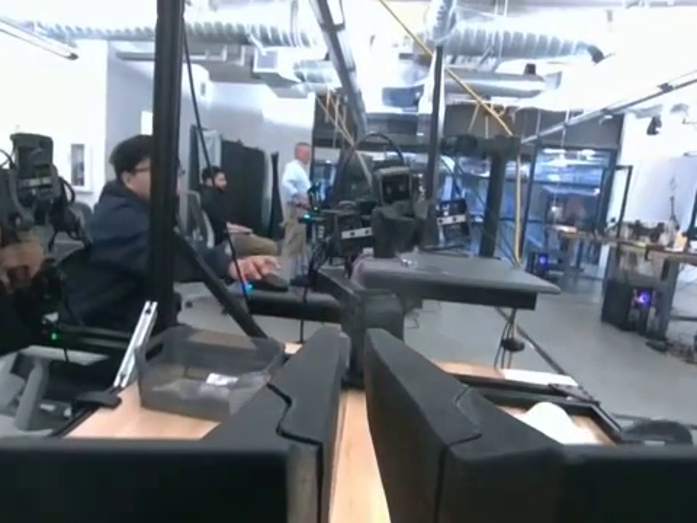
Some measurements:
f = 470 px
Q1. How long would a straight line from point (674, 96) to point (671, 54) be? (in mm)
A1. About 599 mm

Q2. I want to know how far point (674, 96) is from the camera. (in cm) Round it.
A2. About 463 cm

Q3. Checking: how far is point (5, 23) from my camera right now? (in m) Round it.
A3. About 4.30 m

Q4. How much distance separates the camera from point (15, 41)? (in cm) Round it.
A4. About 438 cm

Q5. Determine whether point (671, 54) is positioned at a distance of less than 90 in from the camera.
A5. No

